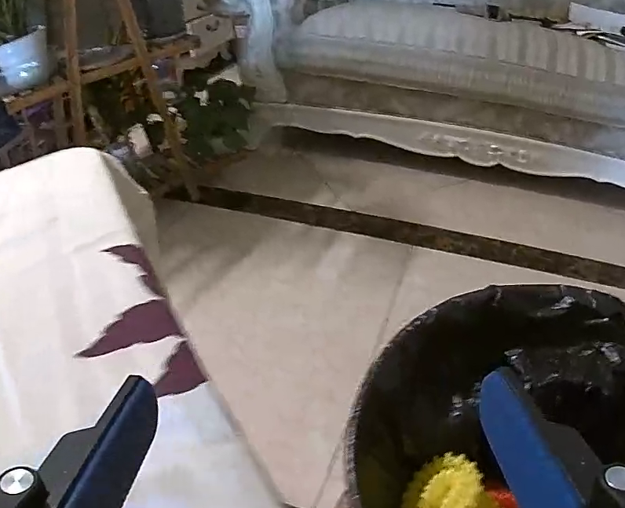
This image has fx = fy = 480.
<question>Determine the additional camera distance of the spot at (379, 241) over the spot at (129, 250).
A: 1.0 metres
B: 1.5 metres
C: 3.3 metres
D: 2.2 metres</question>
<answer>A</answer>
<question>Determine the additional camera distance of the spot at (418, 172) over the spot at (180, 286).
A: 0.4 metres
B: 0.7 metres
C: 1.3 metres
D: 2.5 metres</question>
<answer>A</answer>
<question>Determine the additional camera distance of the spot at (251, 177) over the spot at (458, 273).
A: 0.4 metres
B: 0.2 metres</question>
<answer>A</answer>
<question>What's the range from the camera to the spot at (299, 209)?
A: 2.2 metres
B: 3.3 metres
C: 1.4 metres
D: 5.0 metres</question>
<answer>C</answer>
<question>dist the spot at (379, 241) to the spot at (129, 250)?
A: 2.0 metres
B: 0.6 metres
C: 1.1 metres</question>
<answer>C</answer>
